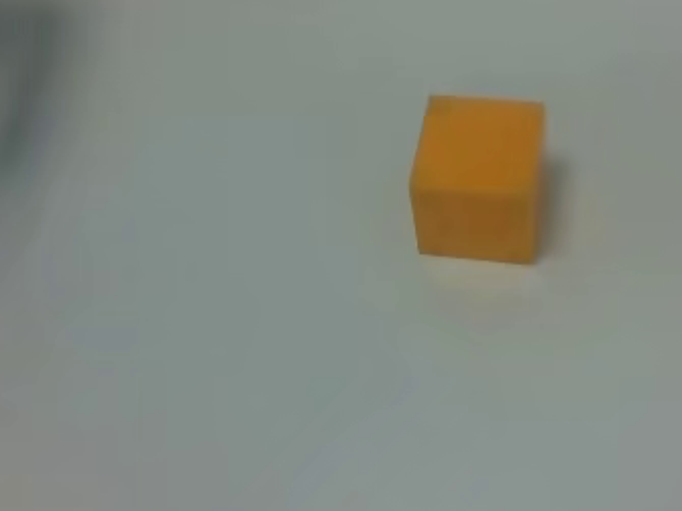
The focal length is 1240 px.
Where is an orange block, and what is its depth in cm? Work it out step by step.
Location: (477, 167)
Opposite edges: (471, 257), (480, 99)
Size in pixels = sqrt((480 - 471)**2 + (257 - 99)**2) = 158 px
Real size ~ 5.3 cm
Depth = focal length * real size / size in pixels = 1240 * 5.3 / 158 = 41.6 cm
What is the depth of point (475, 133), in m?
0.405
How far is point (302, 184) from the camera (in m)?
0.451
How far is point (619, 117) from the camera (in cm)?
45.7
